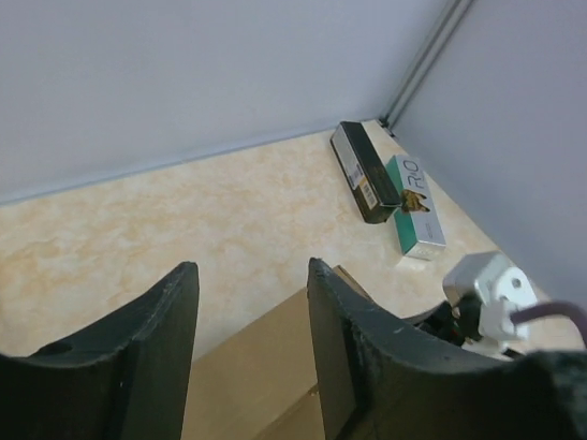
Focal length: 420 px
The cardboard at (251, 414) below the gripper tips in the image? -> Yes.
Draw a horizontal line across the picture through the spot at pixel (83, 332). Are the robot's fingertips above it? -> Yes.
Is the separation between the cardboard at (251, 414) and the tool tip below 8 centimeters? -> No.
